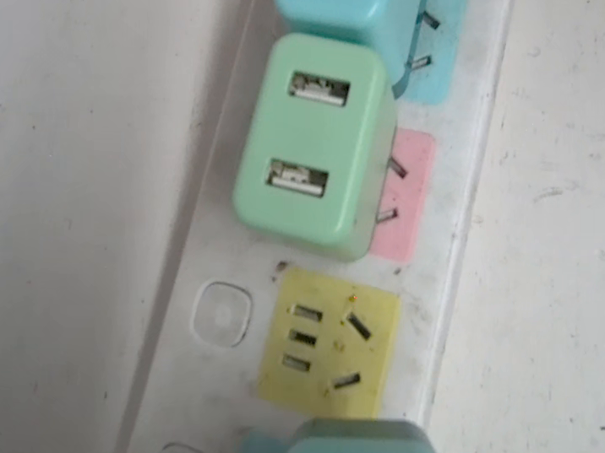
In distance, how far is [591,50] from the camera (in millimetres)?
171

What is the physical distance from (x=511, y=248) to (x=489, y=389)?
4.0 centimetres

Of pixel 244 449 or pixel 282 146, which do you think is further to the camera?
pixel 244 449

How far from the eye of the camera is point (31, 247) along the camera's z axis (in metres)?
0.224

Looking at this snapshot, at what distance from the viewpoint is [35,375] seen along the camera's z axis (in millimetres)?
217

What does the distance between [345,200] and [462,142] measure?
5.4cm

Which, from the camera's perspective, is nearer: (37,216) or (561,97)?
(561,97)

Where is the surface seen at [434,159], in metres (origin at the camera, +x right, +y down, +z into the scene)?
(0.037, -0.018, 0.153)

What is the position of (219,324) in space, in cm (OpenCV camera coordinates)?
(-2.2, 2.4, 16.6)

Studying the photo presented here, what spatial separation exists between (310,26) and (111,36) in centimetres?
13.1

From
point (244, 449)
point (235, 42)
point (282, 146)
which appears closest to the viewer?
point (282, 146)

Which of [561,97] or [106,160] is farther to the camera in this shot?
[106,160]

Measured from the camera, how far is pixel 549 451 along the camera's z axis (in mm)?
165

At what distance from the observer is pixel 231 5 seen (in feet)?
0.690

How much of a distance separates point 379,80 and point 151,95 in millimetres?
125

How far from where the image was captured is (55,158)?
0.737ft

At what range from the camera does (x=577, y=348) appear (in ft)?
0.542

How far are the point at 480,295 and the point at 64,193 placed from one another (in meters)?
0.154

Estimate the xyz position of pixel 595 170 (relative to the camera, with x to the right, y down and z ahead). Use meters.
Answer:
(0.091, -0.016, 0.168)

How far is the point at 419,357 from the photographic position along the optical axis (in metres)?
0.149

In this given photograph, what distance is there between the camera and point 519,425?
0.168 m

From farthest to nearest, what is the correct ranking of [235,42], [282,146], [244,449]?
[235,42]
[244,449]
[282,146]

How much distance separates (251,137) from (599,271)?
11.4cm
